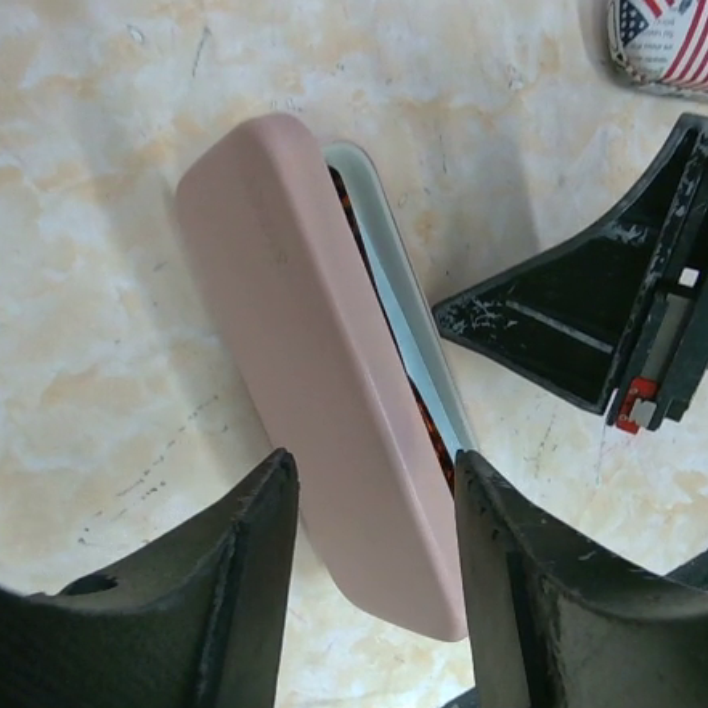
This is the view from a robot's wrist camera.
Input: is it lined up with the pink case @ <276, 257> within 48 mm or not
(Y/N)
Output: Y
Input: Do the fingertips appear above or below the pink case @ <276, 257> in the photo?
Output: below
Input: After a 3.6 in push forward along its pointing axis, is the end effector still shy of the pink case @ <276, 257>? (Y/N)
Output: N
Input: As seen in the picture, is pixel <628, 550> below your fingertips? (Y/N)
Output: Y
